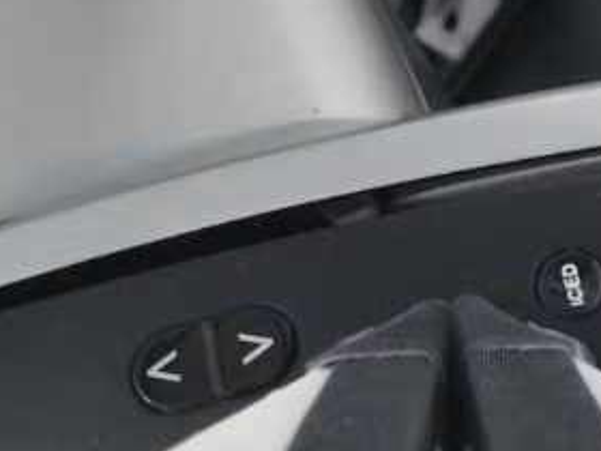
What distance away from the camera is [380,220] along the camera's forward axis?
0.17 meters

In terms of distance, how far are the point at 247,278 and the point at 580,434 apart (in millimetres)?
88

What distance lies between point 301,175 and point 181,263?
18mm

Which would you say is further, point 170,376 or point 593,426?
point 170,376

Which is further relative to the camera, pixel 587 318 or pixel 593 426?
pixel 587 318

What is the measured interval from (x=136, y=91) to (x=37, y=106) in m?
0.01

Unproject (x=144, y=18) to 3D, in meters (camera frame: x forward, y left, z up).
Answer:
(0.200, 0.022, 0.029)

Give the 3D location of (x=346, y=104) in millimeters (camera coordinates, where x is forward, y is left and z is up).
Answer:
(185, -6, 16)

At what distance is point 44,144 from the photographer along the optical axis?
7.55 inches

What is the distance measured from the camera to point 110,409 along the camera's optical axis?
0.17 m

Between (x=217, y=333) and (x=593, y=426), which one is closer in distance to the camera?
(x=593, y=426)

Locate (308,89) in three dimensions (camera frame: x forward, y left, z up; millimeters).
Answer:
(188, -1, 18)

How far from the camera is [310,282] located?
6.57 inches

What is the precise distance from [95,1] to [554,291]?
0.271 ft

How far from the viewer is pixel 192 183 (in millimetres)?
177

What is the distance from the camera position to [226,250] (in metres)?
0.17

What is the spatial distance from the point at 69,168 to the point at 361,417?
106 mm

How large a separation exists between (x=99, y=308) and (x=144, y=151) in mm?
25

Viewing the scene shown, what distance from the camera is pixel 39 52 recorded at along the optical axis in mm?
199

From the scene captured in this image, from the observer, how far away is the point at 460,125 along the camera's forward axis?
0.17 meters

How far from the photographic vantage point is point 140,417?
16.9 cm
